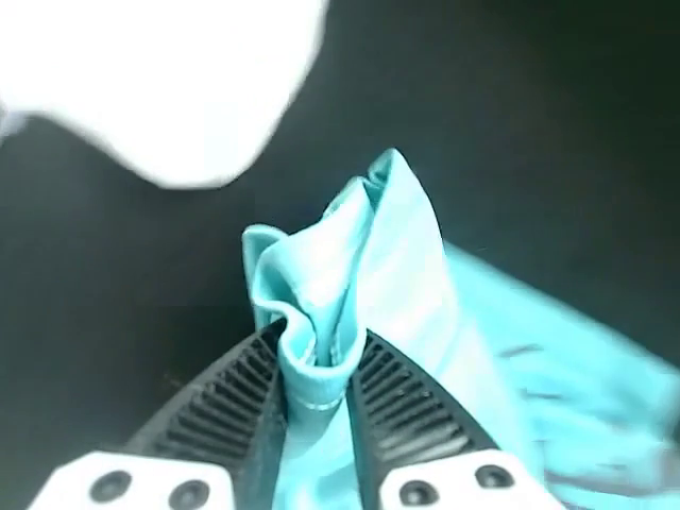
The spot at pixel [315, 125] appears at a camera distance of 9.1 inches.
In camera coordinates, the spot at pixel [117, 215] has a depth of 9.1 inches.
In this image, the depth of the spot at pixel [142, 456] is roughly 3.2 inches.
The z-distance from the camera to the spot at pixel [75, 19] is 9.1 inches.
